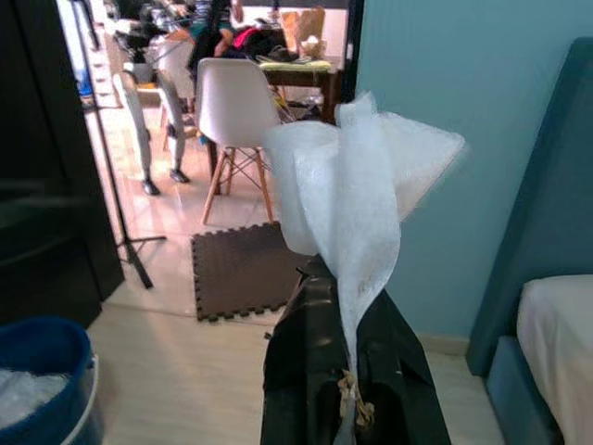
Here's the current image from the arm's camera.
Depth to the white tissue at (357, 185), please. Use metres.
Roughly 0.080 metres from the viewpoint.
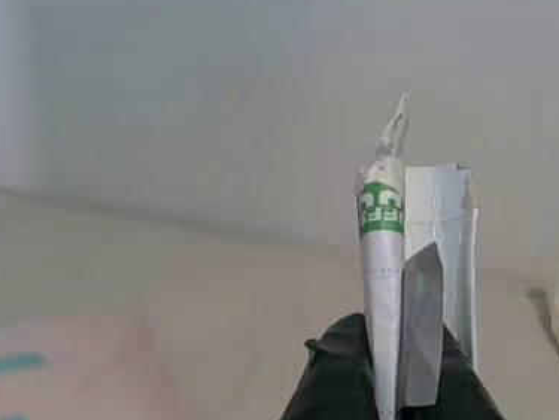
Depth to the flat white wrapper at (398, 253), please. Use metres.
Roughly 0.092 metres from the viewpoint.
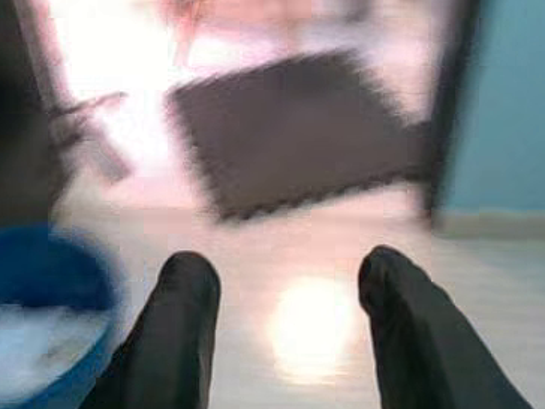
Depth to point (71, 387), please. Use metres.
Roughly 0.647 metres from the viewpoint.
